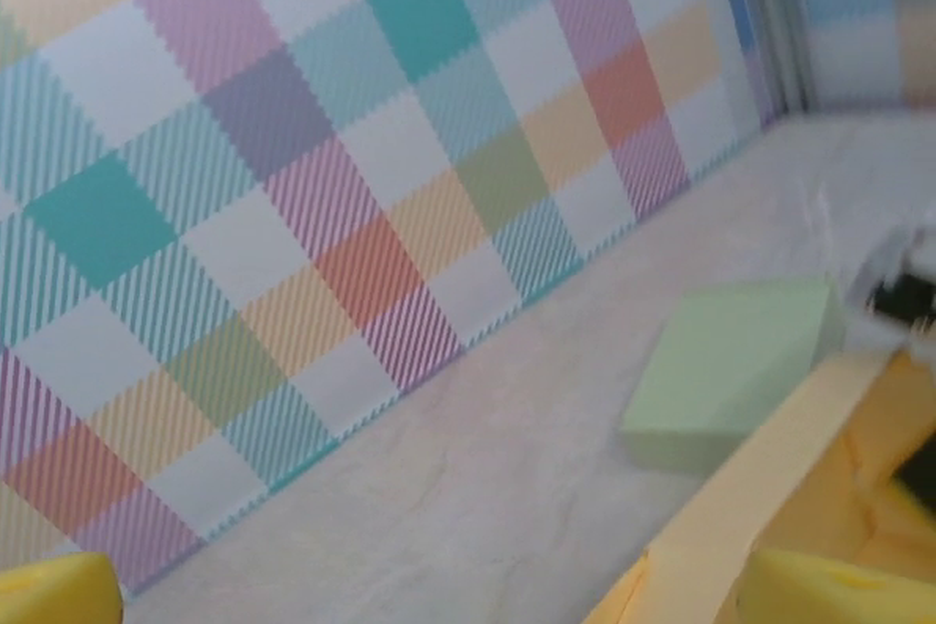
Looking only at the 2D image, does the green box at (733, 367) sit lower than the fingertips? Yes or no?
no

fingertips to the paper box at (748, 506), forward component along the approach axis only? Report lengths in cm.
10.2cm

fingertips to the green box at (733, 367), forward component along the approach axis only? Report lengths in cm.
28.3cm

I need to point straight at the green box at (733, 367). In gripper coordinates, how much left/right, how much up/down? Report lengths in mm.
right by 200mm, down by 110mm

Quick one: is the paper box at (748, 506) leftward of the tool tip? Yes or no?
no

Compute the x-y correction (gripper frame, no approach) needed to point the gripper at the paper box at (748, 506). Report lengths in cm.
right by 11.4cm, down by 7.1cm

